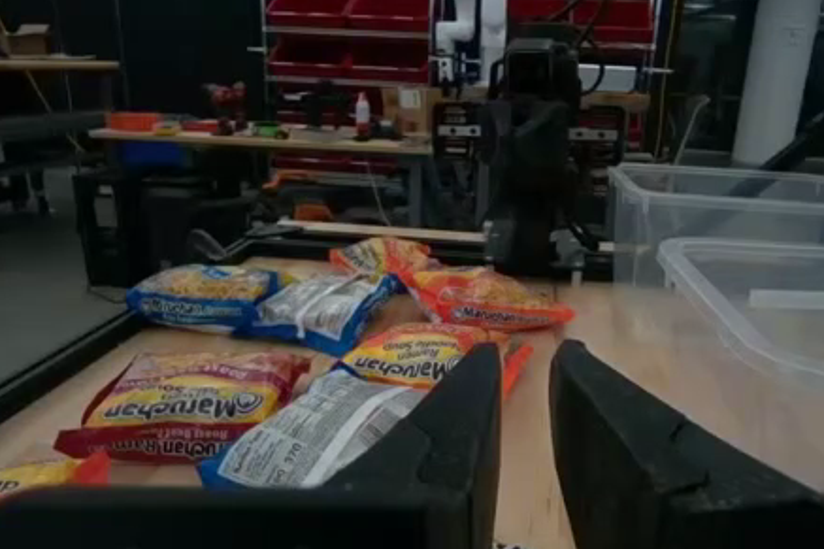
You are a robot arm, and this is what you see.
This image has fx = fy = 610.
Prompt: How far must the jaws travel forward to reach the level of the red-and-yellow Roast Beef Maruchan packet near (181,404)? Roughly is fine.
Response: 0.24 meters

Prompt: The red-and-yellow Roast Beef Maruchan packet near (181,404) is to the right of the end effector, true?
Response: nope

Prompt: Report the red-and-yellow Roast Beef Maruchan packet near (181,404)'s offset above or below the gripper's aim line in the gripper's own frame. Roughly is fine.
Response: 0.16 meters down

